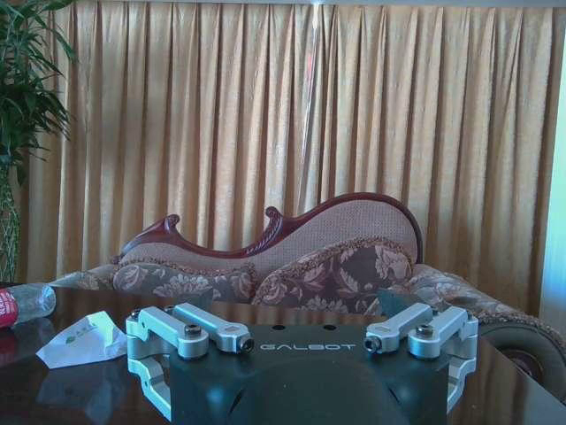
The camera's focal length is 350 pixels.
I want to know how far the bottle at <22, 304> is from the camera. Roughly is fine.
2 feet
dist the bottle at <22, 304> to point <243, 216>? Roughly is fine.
6 feet
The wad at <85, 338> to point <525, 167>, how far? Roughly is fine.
9 feet
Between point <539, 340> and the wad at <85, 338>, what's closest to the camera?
the wad at <85, 338>
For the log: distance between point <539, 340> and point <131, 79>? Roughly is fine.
9 feet
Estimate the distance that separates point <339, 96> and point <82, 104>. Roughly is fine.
6 feet
